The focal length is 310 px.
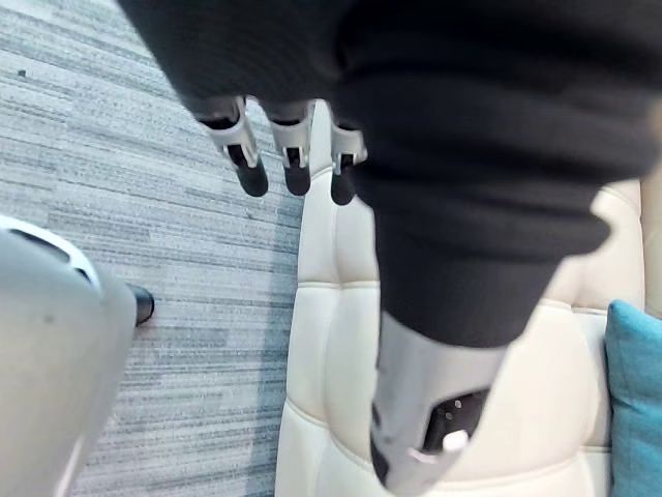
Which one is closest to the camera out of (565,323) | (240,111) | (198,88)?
(198,88)

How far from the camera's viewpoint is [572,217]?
0.049m

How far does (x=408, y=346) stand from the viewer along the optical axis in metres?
0.061

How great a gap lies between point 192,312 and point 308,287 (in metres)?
0.223

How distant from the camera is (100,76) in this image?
0.534m

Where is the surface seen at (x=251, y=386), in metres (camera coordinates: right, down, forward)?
(-0.173, 0.250, 0.615)

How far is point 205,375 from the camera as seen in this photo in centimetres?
57.8

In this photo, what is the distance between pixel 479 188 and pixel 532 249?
0.044ft

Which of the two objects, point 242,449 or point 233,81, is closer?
point 233,81

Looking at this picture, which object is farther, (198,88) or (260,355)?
(260,355)

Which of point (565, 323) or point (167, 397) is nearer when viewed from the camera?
point (565, 323)

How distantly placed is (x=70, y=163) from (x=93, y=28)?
0.244 metres

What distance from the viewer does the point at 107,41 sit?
0.541 metres

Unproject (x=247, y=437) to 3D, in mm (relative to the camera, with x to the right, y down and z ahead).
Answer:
(-178, 344, 608)

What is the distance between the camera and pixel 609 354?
16.50 inches

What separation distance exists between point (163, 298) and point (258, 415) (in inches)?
11.35

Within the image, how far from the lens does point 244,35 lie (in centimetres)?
5.6

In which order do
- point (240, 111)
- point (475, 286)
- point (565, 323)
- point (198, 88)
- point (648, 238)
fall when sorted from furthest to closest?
point (648, 238)
point (565, 323)
point (240, 111)
point (198, 88)
point (475, 286)

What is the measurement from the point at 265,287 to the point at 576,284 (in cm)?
51.3

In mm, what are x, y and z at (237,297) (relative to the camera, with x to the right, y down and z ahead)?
(-200, 75, 611)

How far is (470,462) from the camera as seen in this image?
0.313m

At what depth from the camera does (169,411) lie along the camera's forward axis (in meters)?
0.549

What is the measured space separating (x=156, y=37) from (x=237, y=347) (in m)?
0.607
